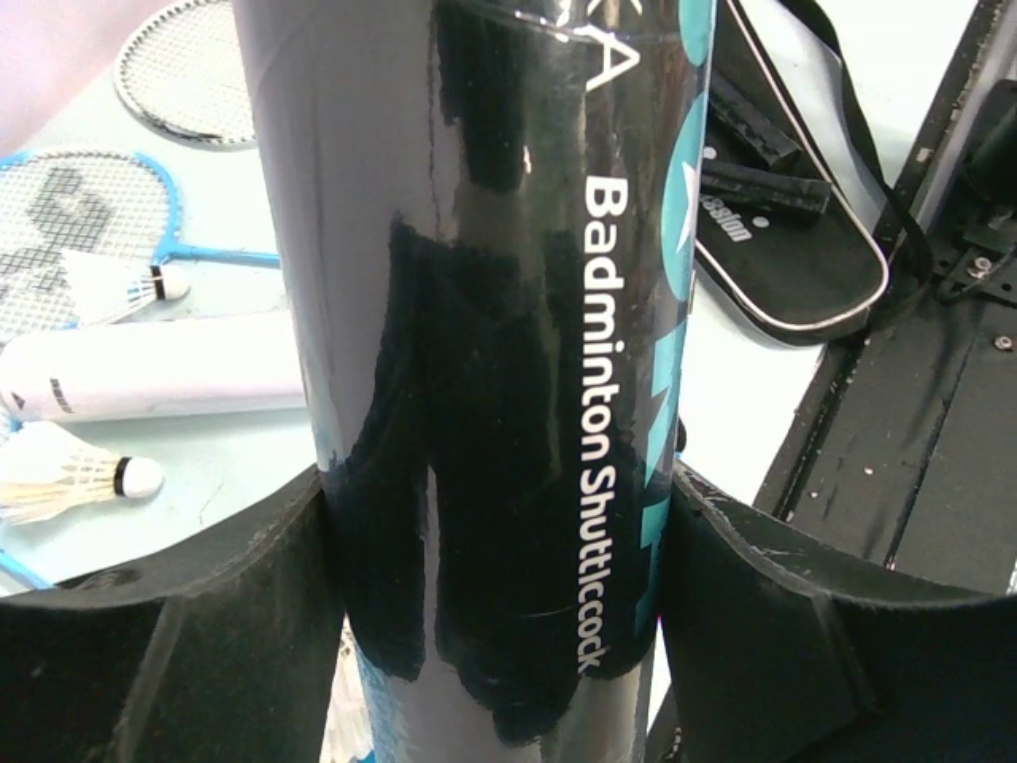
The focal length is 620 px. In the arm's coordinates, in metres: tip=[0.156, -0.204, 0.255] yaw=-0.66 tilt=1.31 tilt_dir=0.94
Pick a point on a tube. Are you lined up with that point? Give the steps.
Tube: at (482, 162)
Spot straight below the gripper: (506, 459)
Gap right in the image ≈ 0.008 m (measured in the arm's xy plane; from this camera angle, the point appears left of the landing spot)
Gap up in the image ≈ 0.008 m
Image right, in the arm's axes = (cos(yaw), sin(yaw)) = (cos(-0.66), sin(-0.66)) = (0.790, -0.613)
Image up, in the arm's axes = (-sin(yaw), cos(yaw)) = (0.613, 0.790)
Move = gap right × image right + gap up × image up = 0.008 × (0.790, -0.613) + 0.008 × (0.613, 0.790) = (0.011, 0.001) m
Goal = tip + move = (0.156, -0.204) + (0.011, 0.001) = (0.167, -0.203) m
Distance to move = √(0.011² + 0.001²) = 0.011 m
Lined up (within 0.02 m)? 0.011 < 0.02, so yes
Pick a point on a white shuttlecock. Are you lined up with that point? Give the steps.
White shuttlecock: at (54, 472)
Spot straight below the gripper: (506, 459)
Gap right in the image ≈ -0.309 m
Gap up in the image ≈ 0.067 m (measured in the arm's xy plane; from this camera angle, the point appears below the landing spot)
Image right, in the arm's axes = (cos(yaw), sin(yaw)) = (cos(-0.66), sin(-0.66)) = (0.790, -0.613)
Image up, in the arm's axes = (-sin(yaw), cos(yaw)) = (0.613, 0.790)
Move = gap right × image right + gap up × image up = -0.309 × (0.790, -0.613) + 0.067 × (0.613, 0.790) = (-0.203, 0.242) m
Goal = tip + move = (0.156, -0.204) + (-0.203, 0.242) = (-0.047, 0.038) m
Distance to move = √((-0.203)² + 0.242²) = 0.316 m
Lined up (within 0.02 m)? 0.316 ≥ 0.02, so no
